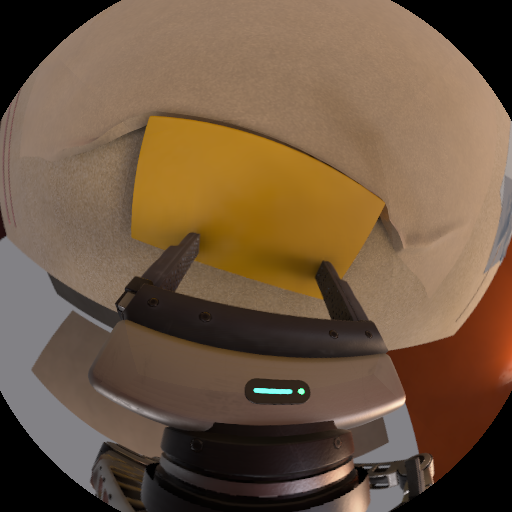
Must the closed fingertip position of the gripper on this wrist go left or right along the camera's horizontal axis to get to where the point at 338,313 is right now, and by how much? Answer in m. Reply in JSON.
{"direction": "right", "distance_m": 0.053}

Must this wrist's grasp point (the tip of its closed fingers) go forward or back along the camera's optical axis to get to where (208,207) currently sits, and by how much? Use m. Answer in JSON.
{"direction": "back", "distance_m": 0.020}

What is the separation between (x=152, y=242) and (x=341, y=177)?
17.8 cm

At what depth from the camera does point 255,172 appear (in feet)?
0.389

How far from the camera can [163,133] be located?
101 mm

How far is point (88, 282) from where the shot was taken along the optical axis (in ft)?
0.705

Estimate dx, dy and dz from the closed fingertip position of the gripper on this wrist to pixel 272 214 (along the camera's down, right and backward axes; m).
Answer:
(-0.033, 0.008, 0.019)

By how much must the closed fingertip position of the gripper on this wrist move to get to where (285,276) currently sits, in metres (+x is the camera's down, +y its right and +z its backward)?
(0.019, 0.023, -0.010)

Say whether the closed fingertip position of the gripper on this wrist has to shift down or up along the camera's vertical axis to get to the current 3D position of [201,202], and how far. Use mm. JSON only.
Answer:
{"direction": "up", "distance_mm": 43}

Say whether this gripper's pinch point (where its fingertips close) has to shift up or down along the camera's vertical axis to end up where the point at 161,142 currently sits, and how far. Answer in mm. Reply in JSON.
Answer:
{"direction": "up", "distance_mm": 92}

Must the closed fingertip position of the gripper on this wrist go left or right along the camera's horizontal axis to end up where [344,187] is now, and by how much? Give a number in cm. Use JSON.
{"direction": "right", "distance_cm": 6.6}

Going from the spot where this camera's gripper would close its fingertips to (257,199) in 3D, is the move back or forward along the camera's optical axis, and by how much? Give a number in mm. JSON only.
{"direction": "back", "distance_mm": 24}

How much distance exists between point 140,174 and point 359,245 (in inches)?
8.20

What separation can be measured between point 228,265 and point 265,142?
109mm

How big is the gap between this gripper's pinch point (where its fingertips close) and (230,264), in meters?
0.029

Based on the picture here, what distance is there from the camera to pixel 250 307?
0.214 m

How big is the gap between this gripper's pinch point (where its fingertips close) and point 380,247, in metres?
0.142

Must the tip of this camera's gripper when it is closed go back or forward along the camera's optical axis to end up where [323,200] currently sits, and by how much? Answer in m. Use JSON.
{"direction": "back", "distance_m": 0.026}

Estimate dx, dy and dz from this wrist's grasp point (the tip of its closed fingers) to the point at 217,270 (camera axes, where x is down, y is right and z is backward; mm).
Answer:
(15, -47, -35)

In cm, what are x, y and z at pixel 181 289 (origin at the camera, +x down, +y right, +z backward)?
(4.2, -9.4, -20.4)
